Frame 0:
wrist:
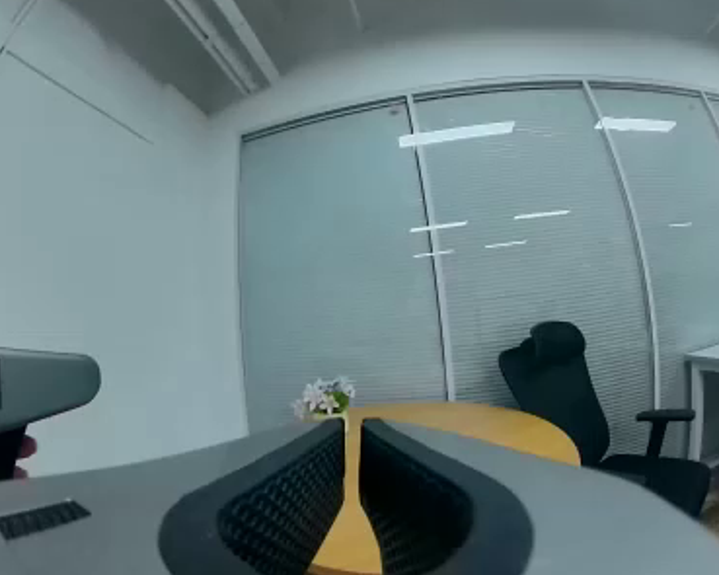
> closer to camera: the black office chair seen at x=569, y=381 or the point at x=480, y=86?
The black office chair seen at x=569, y=381
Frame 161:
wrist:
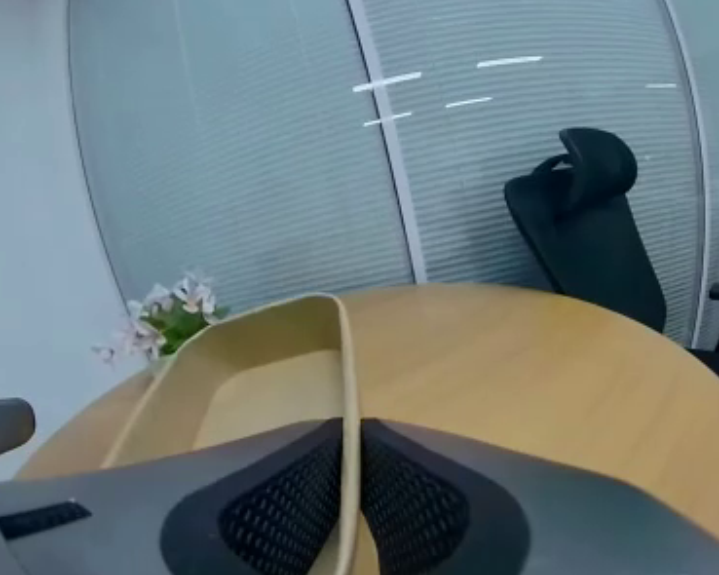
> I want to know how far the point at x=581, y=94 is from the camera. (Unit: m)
0.61 metres
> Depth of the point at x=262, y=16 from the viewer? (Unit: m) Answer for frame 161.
0.62 metres
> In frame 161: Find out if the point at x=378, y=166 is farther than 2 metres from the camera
No
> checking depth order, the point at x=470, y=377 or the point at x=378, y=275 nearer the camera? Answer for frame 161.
The point at x=470, y=377
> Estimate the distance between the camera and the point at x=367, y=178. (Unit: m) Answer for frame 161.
0.75 metres
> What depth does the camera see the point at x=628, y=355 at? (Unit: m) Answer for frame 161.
0.27 metres
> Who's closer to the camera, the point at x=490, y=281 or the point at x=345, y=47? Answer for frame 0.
The point at x=490, y=281
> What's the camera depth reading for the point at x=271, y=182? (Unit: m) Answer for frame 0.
1.57 metres
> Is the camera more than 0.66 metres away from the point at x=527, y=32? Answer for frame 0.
Yes
